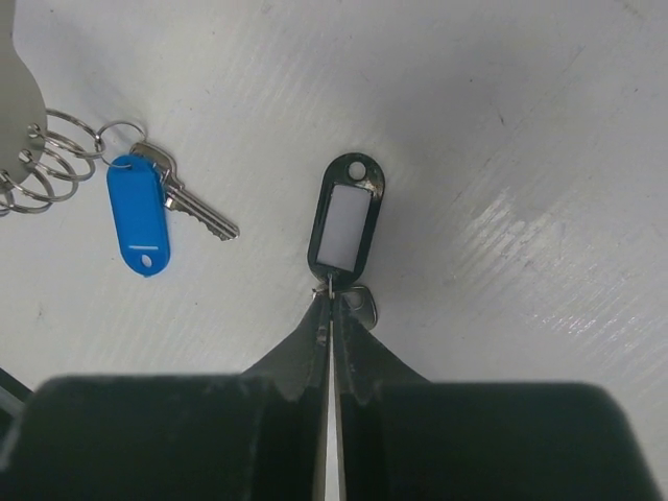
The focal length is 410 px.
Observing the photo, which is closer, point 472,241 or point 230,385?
point 230,385

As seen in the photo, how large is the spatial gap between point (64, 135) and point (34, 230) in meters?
0.05

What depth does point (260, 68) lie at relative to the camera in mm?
140

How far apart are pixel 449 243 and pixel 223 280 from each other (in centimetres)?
8.9

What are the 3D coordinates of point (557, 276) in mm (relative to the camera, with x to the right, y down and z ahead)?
(76, 7, 139)

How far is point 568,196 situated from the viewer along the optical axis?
13.2 cm

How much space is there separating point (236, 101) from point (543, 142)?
0.343ft

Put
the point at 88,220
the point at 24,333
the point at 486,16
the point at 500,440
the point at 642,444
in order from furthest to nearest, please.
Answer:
the point at 24,333
the point at 88,220
the point at 642,444
the point at 486,16
the point at 500,440

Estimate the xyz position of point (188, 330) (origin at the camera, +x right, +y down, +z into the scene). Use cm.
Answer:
(-6.3, 3.2, 17.4)

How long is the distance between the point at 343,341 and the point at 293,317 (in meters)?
0.07

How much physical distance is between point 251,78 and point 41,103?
65mm

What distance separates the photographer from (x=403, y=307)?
0.501 ft

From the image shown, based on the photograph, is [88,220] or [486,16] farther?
[88,220]

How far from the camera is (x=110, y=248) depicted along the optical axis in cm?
17.1

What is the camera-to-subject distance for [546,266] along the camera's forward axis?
13.9cm

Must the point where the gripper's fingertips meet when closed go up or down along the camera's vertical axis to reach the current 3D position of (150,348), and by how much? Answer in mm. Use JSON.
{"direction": "down", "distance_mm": 24}

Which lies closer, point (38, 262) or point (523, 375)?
point (523, 375)

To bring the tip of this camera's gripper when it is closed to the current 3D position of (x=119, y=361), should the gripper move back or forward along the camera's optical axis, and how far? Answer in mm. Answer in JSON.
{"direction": "forward", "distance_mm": 37}

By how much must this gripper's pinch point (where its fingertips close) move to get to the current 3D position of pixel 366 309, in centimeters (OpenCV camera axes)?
(1.3, 0.2, 0.3)

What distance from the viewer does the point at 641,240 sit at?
131 millimetres

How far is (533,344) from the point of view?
0.15 m

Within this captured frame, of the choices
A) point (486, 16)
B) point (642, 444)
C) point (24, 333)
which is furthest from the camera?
point (24, 333)

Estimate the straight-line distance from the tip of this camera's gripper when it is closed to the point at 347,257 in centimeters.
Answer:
1.8

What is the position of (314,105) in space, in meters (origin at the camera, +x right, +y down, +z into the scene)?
(-0.007, -0.052, 0.140)

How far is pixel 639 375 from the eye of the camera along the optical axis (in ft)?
0.47

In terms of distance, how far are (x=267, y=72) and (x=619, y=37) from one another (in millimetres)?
109

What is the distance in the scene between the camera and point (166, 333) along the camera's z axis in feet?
0.58
